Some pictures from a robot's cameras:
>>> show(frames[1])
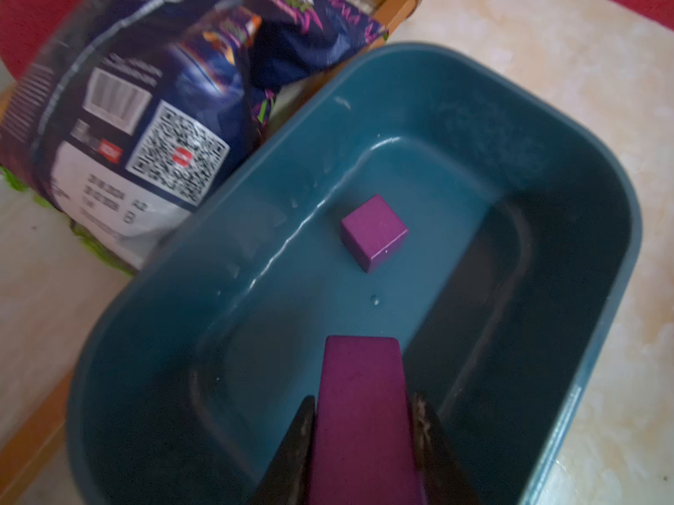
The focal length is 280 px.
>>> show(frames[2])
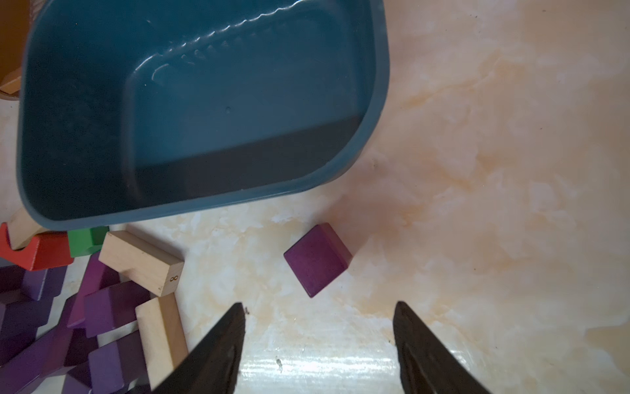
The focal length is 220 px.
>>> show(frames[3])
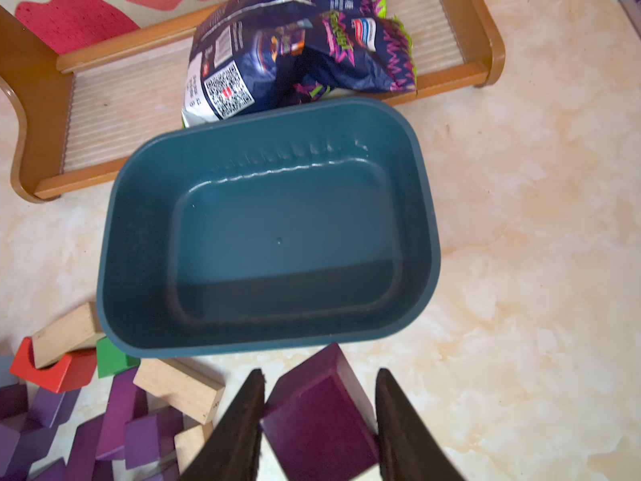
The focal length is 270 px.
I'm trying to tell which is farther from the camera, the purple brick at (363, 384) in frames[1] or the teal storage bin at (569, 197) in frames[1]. the teal storage bin
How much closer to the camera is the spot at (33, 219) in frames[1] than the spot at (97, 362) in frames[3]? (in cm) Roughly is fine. 5 cm
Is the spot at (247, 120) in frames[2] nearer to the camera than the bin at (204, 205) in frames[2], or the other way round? the bin at (204, 205) in frames[2]
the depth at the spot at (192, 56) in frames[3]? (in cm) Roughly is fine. around 25 cm
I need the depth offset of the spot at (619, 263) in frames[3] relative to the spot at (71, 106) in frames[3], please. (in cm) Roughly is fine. around -13 cm
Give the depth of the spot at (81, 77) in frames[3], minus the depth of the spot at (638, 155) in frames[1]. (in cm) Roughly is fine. 15 cm
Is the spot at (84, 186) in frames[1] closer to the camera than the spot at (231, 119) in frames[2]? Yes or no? yes
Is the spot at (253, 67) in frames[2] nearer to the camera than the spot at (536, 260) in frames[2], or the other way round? the spot at (536, 260) in frames[2]
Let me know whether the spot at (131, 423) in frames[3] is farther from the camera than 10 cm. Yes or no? yes
